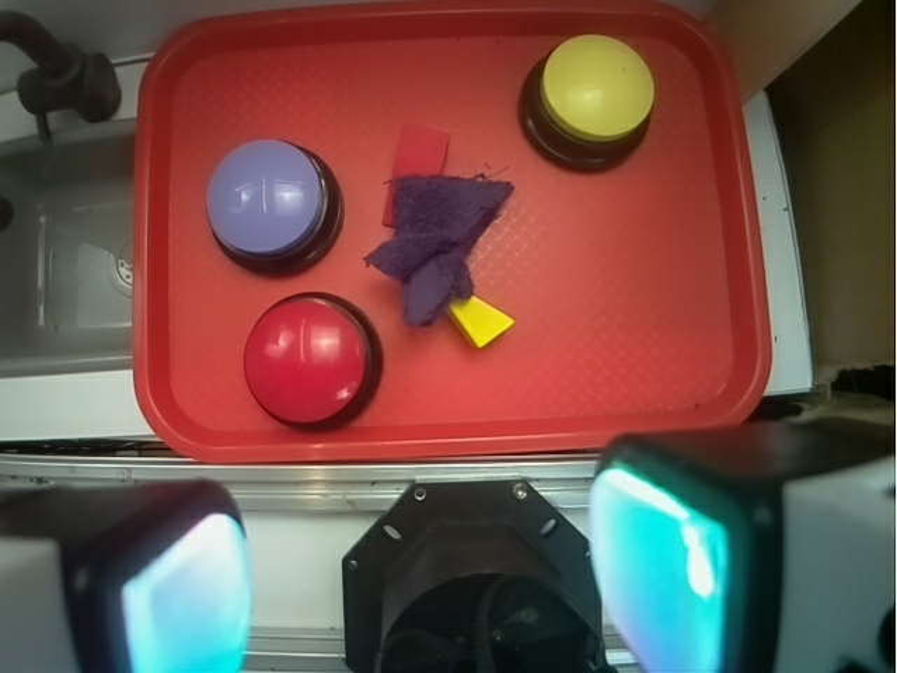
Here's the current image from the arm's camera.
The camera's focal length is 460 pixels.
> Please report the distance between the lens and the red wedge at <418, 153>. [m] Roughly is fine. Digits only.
0.29
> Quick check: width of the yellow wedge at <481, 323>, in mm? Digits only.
23
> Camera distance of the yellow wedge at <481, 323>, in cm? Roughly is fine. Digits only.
27
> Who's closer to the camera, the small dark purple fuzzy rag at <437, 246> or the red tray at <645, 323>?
small dark purple fuzzy rag
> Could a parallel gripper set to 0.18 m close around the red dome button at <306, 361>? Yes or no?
Yes.
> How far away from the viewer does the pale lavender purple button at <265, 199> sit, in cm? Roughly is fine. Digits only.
27
